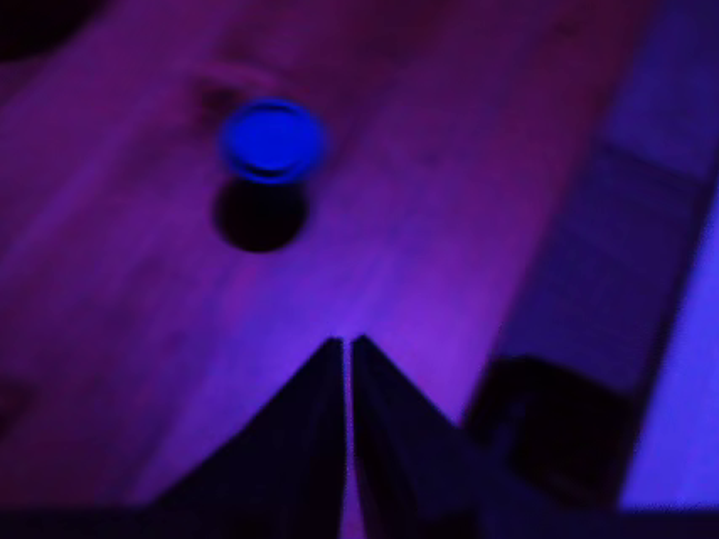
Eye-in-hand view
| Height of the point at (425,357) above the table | 0.0 cm |
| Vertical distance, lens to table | 26.9 cm |
